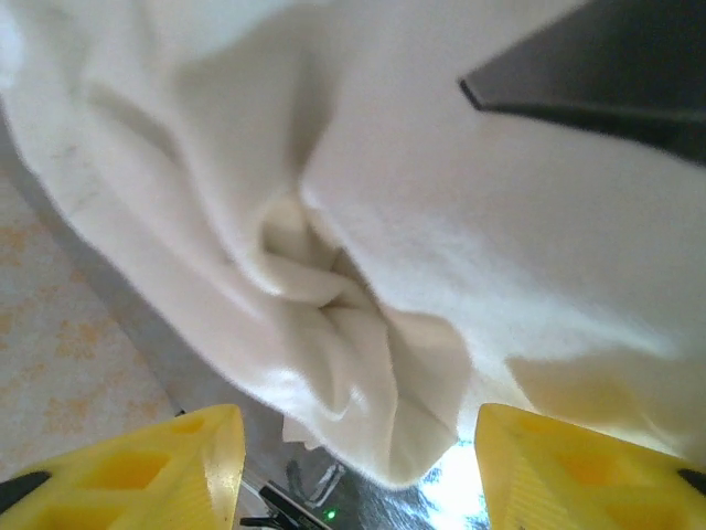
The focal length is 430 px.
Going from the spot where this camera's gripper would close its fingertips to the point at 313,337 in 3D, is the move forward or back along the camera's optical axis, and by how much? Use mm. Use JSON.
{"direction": "forward", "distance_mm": 21}

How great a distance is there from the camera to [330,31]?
0.08m

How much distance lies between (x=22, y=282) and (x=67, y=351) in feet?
0.32

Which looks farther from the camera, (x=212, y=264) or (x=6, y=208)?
(x=6, y=208)

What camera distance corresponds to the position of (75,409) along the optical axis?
1.759ft

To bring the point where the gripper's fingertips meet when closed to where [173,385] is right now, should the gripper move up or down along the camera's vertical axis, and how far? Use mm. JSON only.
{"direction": "down", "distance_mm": 110}

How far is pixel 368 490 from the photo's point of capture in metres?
0.26

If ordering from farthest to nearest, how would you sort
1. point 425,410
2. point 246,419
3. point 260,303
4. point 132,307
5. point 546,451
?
point 132,307 > point 246,419 > point 425,410 > point 260,303 > point 546,451

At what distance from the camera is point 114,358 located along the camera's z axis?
1.849 ft

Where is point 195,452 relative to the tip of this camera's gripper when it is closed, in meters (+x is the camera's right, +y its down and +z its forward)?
(-0.027, -0.004, -0.023)

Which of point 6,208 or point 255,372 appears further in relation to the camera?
point 6,208

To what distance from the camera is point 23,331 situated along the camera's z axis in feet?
1.62

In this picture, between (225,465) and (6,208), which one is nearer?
(225,465)

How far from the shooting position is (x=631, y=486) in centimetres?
6.1

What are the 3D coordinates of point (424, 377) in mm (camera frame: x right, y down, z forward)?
(19, 34, 126)

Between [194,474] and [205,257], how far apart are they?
0.210ft

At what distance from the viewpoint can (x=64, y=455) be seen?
7.0 centimetres

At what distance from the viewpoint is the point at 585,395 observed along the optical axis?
0.09 metres

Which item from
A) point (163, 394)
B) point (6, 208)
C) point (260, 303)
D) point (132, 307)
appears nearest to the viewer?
point (260, 303)

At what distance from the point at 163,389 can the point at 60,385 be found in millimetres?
129

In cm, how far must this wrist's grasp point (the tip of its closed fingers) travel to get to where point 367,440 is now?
2.4

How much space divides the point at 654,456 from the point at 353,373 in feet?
0.21

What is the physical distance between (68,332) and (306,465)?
0.39m

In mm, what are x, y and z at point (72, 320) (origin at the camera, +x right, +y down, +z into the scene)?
(-352, 73, 527)

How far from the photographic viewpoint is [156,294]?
0.15m

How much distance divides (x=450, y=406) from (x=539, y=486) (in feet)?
0.21

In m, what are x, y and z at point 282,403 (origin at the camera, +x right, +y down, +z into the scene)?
(-0.021, 0.041, 0.124)
